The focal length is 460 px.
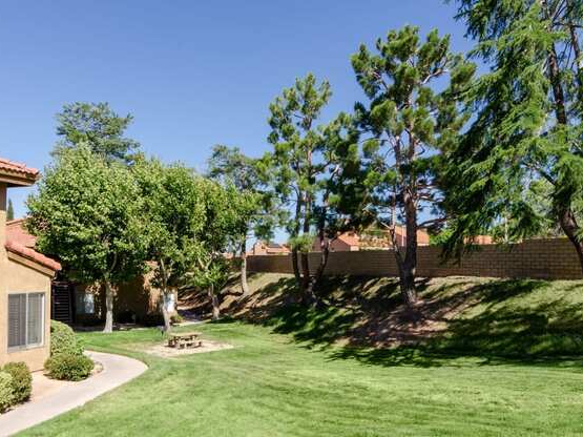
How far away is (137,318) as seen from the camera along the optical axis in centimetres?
3271

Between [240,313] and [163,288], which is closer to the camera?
[163,288]

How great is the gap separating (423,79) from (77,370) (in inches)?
831

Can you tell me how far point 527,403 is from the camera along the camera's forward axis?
381 inches

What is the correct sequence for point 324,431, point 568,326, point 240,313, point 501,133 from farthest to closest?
point 240,313 → point 568,326 → point 501,133 → point 324,431

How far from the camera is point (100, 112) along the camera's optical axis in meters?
51.1

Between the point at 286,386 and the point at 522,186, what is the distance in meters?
9.45

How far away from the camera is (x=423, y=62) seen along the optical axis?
24.0 metres

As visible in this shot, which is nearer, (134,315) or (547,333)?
(547,333)

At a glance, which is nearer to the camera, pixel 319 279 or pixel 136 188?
pixel 136 188

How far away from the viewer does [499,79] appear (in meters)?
15.6

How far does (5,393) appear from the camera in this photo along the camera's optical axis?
33.9ft

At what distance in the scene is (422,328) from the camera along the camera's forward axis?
21.9m

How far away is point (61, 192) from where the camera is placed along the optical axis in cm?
2475

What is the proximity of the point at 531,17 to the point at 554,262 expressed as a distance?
1104 centimetres

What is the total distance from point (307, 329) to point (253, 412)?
1785cm

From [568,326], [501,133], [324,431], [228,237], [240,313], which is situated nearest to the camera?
[324,431]

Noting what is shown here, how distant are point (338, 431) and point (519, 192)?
9696mm

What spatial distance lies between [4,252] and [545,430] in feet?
44.4

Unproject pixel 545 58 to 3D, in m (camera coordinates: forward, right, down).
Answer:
(15.27, 8.41, -5.30)

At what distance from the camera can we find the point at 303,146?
31.0m

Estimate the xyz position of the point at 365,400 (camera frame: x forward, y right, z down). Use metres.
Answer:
(10.89, 1.74, 4.33)

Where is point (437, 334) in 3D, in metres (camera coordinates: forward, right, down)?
(20.84, 6.61, 5.26)
